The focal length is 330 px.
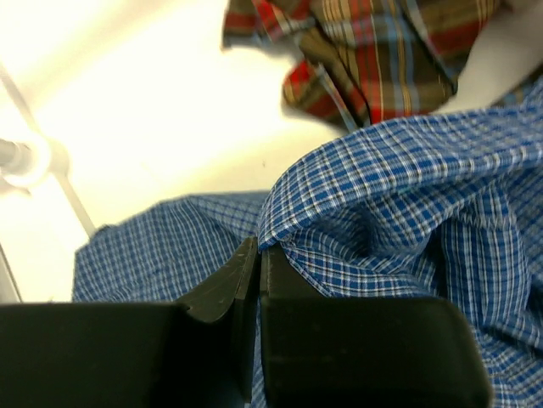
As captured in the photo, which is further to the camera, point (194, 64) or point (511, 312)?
point (194, 64)

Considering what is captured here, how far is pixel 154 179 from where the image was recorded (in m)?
0.329

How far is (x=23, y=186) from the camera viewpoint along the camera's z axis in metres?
0.320

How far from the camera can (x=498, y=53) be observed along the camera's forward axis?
29.3 cm

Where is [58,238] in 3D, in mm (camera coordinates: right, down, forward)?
(-208, 29, 317)

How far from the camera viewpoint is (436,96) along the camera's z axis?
28.1cm

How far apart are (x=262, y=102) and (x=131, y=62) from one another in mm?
148

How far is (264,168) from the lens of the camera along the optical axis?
315mm

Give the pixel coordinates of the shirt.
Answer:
[407, 195]

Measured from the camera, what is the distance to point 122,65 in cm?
34.5

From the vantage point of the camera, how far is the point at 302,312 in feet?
0.113

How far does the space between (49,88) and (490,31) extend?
0.444m

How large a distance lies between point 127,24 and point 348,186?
0.344m

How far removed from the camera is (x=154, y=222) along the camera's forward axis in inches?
11.34

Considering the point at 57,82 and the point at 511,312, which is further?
the point at 57,82

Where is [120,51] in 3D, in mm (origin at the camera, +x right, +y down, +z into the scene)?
(-163, -166, 347)

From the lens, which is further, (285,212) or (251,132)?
(251,132)

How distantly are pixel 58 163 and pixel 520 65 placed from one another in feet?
1.453
